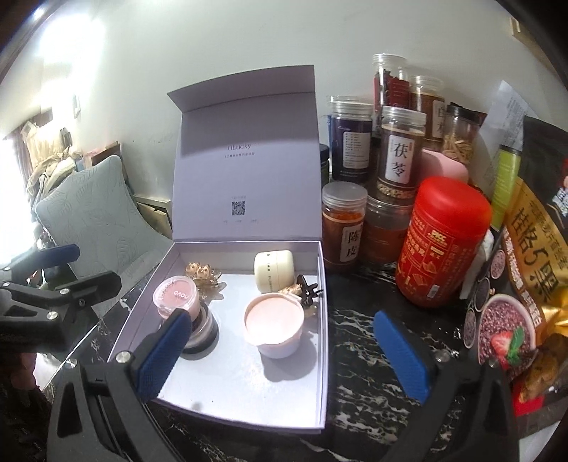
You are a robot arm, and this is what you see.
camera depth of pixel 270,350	19.4cm.
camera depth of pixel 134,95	55.2cm.
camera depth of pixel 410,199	24.9cm.
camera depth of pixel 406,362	7.3cm.
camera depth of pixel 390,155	23.0cm.
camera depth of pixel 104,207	64.7cm.
